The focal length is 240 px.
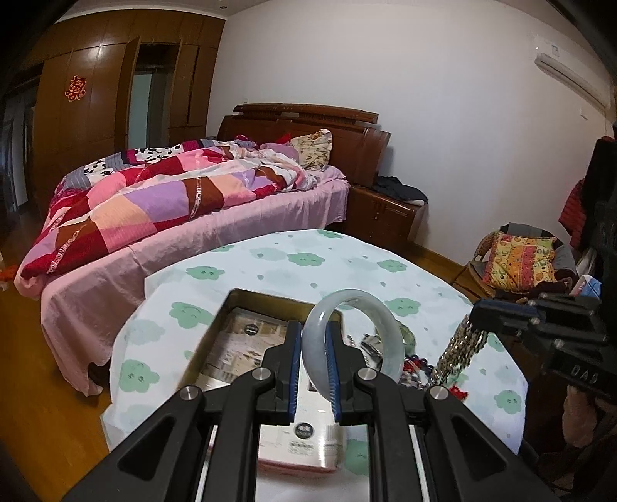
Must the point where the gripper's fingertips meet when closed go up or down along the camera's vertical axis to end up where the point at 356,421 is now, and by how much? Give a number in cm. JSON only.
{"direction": "down", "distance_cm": 1.7}

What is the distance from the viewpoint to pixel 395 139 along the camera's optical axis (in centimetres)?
166.0

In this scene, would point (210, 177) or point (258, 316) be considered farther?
point (210, 177)

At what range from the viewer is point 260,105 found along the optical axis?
2099 millimetres

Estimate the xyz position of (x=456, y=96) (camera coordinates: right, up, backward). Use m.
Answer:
(1.128, 1.321, -1.222)

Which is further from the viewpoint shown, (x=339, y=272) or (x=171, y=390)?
(x=339, y=272)

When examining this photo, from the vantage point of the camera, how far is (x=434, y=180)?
161.9 cm

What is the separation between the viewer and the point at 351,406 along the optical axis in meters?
0.067

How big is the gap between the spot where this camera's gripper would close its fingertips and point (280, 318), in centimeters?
19.3

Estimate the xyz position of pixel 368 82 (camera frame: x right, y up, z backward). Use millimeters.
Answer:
(491, 1586, -1550)

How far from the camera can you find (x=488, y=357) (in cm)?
28.5

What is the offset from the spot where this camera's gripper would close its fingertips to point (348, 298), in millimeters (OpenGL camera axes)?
(22, 16, -9)

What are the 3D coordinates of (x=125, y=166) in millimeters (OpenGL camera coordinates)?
(-1338, 726, -1211)

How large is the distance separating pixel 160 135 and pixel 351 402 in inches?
143.98

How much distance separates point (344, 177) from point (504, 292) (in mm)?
1407

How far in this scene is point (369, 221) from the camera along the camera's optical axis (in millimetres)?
1681

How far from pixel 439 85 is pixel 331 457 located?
2175mm

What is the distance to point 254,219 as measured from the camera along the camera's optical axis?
1.052 m

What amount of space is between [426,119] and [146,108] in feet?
12.456

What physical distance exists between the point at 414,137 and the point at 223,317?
192.7 cm

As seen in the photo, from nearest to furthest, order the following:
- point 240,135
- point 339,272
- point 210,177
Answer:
point 339,272
point 210,177
point 240,135

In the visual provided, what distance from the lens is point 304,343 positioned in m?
0.115

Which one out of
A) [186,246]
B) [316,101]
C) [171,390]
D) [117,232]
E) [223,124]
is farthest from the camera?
[223,124]

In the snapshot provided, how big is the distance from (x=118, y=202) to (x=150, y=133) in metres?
3.150

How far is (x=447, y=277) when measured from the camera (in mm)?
1667

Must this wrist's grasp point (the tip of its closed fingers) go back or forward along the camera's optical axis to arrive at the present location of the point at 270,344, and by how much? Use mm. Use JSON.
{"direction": "forward", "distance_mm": 152}

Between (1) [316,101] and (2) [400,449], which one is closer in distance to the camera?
(2) [400,449]
